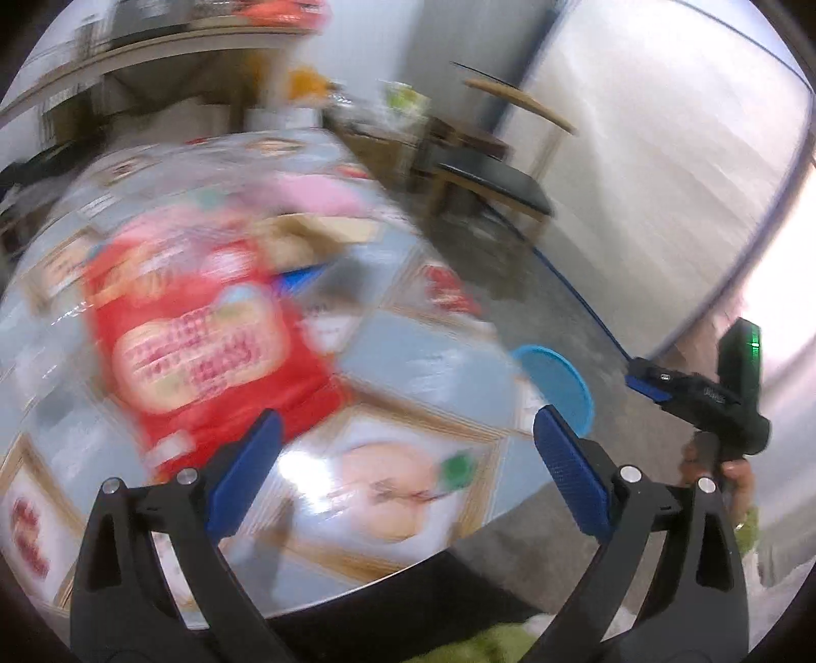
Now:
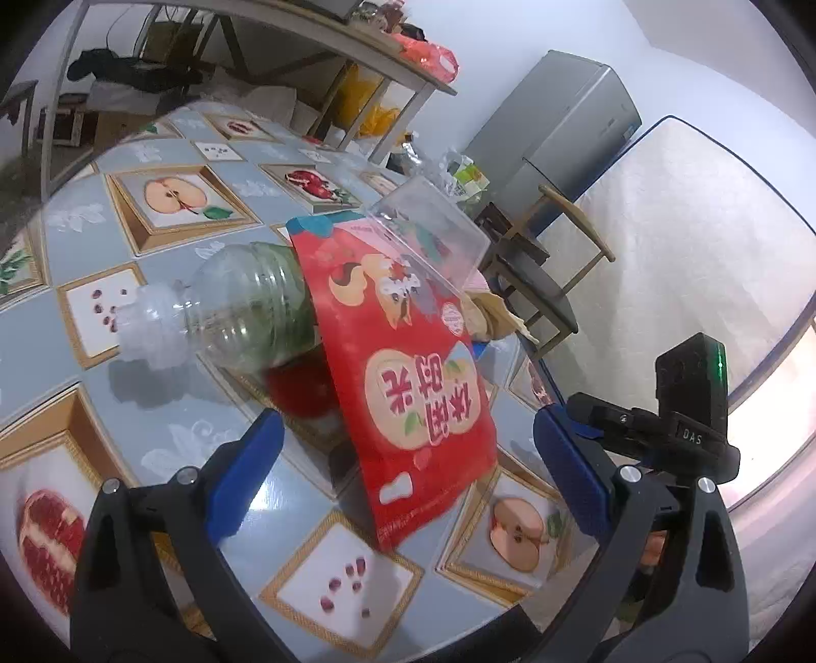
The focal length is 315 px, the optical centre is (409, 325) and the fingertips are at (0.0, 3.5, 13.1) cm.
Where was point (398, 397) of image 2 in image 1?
[151, 366]
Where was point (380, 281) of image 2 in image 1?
[136, 268]
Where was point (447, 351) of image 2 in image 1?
[211, 301]
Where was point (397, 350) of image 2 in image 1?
[149, 322]
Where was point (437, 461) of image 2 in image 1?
[218, 416]
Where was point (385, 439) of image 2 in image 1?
[144, 406]
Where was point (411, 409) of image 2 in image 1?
[170, 372]
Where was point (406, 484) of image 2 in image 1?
[179, 444]
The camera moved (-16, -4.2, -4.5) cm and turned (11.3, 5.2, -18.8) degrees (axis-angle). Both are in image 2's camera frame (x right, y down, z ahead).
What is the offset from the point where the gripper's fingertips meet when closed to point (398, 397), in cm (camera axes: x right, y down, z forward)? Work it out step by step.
In image 1: (151, 366)
Lens distortion: too large to triangulate
Depth ~ 16.7 cm
Right of the camera = (x - centre x) * depth / focal length = (398 - 409) * 16.7 / 315 = -0.6 cm
Down from the camera = (y - centre y) * depth / focal length = (397 - 325) * 16.7 / 315 = 3.8 cm
Offset = (right, down, depth) - fingertips = (-0.6, 3.8, 16.7) - (0.0, 3.5, 13.1) = (-0.6, 0.3, 3.6) cm
Would the fingertips close on that exact spot? no
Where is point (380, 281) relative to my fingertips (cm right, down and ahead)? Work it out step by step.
In image 1: (136, 268)
Lens distortion: too large to triangulate
Depth ~ 18.8 cm
Right of the camera = (x - centre x) * depth / focal length = (380 - 409) * 18.8 / 315 = -1.7 cm
Down from the camera = (y - centre y) * depth / focal length = (281 - 325) * 18.8 / 315 = -2.6 cm
Offset = (right, down, depth) - fingertips = (-1.7, -2.6, 18.8) - (0.0, 3.5, 13.1) = (-1.7, -6.1, 5.7) cm
Would the fingertips close on that exact spot? no
